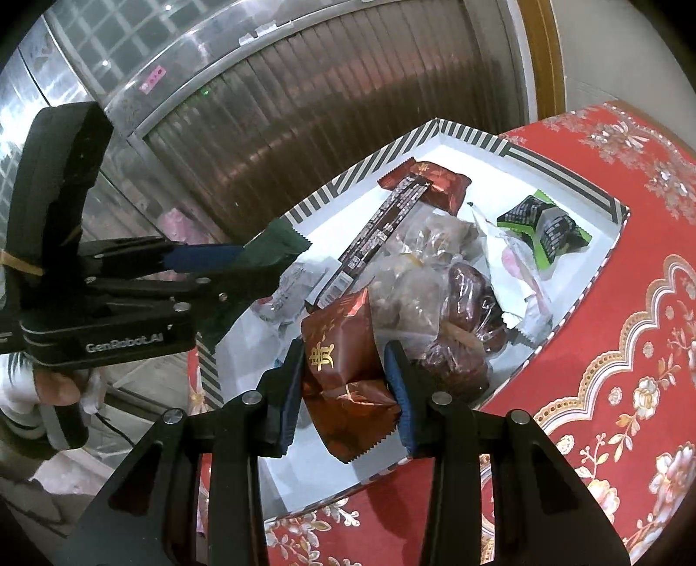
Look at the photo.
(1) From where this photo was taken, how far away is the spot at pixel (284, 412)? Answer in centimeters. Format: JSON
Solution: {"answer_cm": 7.5}
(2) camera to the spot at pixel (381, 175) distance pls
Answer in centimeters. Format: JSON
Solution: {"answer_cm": 26.5}
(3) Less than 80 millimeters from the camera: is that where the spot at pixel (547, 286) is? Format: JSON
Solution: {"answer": false}
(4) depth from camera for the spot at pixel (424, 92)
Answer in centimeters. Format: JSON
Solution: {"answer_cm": 37.3}
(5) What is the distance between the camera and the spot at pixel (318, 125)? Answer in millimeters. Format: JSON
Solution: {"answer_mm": 380}
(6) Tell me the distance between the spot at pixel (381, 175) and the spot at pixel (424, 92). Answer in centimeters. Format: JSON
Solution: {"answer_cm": 27.4}
